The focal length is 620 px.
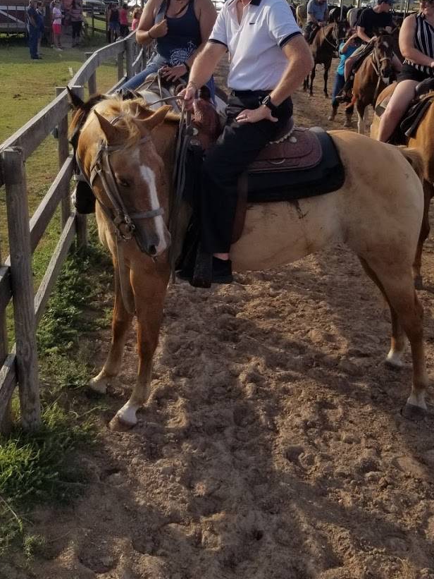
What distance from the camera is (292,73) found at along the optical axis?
3.29 meters

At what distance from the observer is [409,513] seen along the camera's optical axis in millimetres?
3410

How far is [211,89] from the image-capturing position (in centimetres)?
494

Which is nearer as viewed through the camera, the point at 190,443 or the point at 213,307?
the point at 190,443

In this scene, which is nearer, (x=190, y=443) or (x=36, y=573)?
(x=36, y=573)

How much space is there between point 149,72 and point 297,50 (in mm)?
3219

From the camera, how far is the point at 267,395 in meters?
4.30

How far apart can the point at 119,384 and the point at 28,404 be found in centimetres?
83

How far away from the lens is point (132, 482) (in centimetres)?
350

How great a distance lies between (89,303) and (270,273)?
1845mm

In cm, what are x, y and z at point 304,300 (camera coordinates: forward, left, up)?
(567, -79, -9)

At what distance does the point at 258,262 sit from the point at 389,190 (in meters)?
0.95

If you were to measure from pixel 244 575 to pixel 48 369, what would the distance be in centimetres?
201

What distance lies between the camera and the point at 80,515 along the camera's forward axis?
3.28m

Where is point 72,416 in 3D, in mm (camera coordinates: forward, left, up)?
(3963, 892, -776)

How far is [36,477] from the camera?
3383 millimetres

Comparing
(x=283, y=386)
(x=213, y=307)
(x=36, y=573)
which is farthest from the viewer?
(x=213, y=307)

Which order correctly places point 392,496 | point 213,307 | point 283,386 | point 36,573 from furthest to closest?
point 213,307 → point 283,386 → point 392,496 → point 36,573

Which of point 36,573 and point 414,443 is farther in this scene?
point 414,443

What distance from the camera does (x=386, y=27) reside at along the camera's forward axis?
1137 centimetres

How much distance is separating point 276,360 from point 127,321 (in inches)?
47.2

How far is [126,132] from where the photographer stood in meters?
3.15

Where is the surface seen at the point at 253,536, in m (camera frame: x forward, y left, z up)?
(3.23, -0.19, -1.22)
